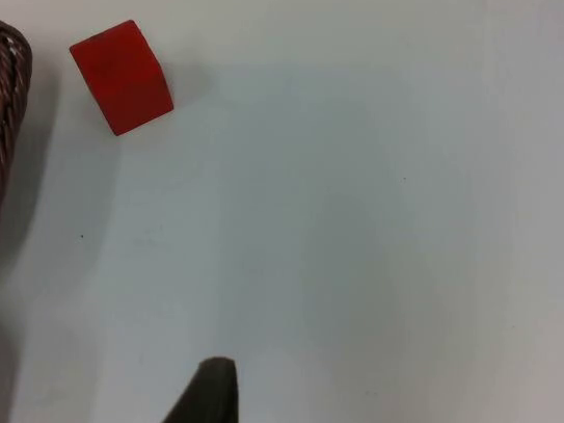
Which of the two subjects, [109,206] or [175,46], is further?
[175,46]

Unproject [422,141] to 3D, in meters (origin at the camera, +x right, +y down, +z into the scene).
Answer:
(0.100, -0.050, 0.459)

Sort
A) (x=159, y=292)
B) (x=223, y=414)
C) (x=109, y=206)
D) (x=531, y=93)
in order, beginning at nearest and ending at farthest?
(x=223, y=414) < (x=159, y=292) < (x=109, y=206) < (x=531, y=93)

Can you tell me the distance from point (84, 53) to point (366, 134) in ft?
0.67

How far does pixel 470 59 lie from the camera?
1.601 feet

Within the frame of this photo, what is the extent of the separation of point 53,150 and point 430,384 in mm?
305

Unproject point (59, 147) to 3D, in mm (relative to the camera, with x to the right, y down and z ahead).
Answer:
(-161, -47, 459)

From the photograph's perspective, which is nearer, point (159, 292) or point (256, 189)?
point (159, 292)

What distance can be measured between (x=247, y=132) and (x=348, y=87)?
0.275ft

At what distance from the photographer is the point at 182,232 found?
1.413 ft

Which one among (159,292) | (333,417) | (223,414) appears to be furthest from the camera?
(159,292)

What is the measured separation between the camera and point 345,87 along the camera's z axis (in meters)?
0.48

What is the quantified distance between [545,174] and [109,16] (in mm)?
350

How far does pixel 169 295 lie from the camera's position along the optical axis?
412 mm

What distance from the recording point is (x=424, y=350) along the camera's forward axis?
0.40 meters

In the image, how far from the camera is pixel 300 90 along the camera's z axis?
47.8cm

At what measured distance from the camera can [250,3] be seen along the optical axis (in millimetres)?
512

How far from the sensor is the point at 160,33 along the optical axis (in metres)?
0.50

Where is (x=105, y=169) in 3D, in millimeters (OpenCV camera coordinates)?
(-126, -30, 451)

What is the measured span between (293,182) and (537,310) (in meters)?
0.18

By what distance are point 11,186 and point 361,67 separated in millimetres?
271

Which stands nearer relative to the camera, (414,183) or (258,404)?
(258,404)

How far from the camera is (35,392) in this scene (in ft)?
1.27
